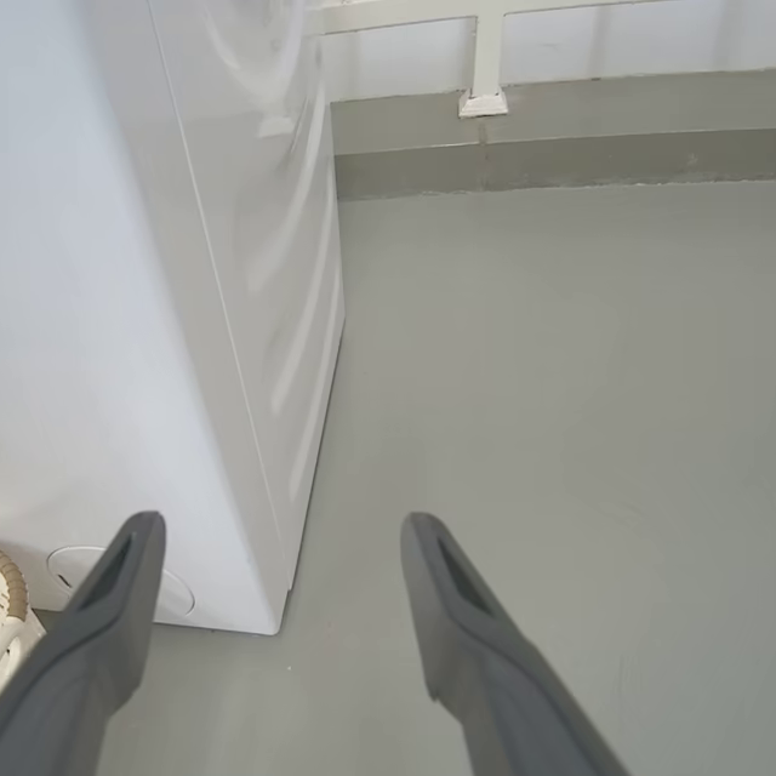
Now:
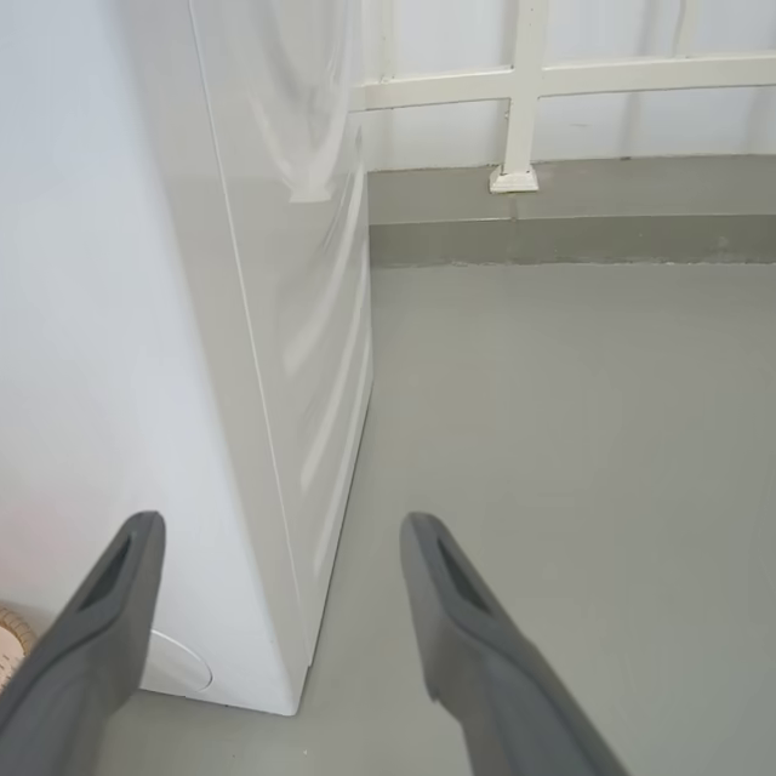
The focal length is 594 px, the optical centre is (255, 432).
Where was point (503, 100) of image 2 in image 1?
[469, 18]
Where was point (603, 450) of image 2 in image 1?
[571, 371]
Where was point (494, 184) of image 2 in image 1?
[462, 109]
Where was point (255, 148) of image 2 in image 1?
[201, 51]
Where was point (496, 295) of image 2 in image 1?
[467, 223]
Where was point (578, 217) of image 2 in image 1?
[549, 140]
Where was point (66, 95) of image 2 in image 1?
out of view
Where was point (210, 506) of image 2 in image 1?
[176, 423]
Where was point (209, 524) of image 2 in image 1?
[177, 442]
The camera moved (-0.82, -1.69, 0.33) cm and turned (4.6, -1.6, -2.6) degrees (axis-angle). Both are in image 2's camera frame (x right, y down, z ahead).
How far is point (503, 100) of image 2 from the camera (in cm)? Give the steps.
In image 1: (469, 18)
Lens distortion: too large to triangulate
Estimated depth ≈ 85.1 cm
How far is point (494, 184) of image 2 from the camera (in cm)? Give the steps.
In image 1: (462, 109)
Lens distortion: small
With the camera's turn undone = (462, 109) rotated by (-4.6, 1.6, 2.6) degrees = (485, 175)
Disparity in x = 485 - 494 = -9 px, too small to triangulate
Estimated depth ≈ 88.3 cm
